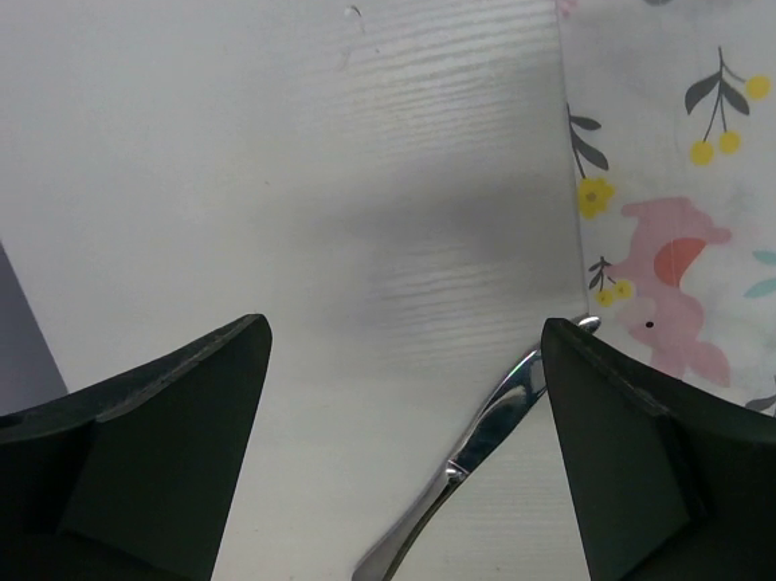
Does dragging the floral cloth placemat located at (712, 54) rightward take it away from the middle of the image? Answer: yes
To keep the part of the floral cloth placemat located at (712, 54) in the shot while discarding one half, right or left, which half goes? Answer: left
